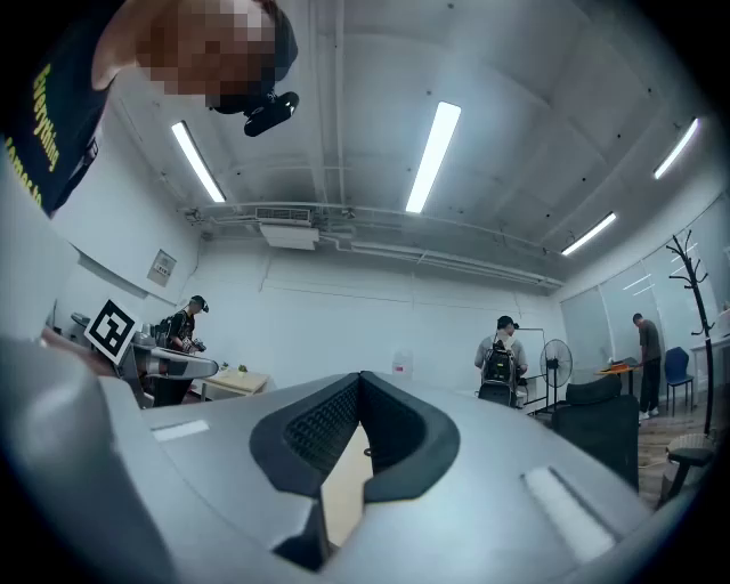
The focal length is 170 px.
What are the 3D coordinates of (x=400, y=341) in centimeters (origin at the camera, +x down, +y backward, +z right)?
(79.1, -252.7, 55.7)

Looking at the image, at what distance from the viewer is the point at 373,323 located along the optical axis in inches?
102.66

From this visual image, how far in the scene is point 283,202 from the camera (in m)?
2.04

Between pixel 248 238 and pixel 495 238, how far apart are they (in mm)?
4820

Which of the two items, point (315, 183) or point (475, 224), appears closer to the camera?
point (315, 183)

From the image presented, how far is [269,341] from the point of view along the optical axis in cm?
235.9

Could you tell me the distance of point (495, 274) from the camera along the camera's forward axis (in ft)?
8.85

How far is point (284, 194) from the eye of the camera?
8.371 feet

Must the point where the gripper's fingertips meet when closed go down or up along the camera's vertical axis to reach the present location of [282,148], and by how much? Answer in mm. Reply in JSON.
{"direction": "up", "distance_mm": 1908}

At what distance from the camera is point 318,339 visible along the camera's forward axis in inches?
96.31

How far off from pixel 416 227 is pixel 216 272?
12.457 feet

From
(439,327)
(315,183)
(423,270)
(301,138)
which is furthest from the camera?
(423,270)

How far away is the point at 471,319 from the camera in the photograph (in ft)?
8.98

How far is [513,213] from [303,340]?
14.267 feet

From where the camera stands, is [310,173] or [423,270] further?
[423,270]

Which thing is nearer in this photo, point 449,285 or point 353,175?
point 353,175

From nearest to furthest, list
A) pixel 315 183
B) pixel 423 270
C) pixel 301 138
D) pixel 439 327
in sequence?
pixel 301 138 < pixel 315 183 < pixel 439 327 < pixel 423 270

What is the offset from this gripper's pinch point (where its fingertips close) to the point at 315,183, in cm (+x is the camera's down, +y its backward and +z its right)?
(-155.1, -204.1, -67.8)

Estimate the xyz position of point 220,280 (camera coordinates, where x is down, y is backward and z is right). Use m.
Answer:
(-0.180, -2.671, -2.677)

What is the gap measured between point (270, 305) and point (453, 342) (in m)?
3.03

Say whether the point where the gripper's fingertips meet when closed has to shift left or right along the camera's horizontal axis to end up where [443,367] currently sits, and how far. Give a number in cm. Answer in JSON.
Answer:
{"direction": "right", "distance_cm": 123.1}

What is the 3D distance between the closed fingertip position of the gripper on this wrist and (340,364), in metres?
2.47

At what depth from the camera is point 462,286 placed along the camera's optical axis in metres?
2.98

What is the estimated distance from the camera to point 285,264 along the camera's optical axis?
9.499 feet

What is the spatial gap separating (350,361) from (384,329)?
2.293 feet

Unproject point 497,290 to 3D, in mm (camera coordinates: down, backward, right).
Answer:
(13, -3016, 2737)

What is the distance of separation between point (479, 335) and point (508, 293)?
1.30m
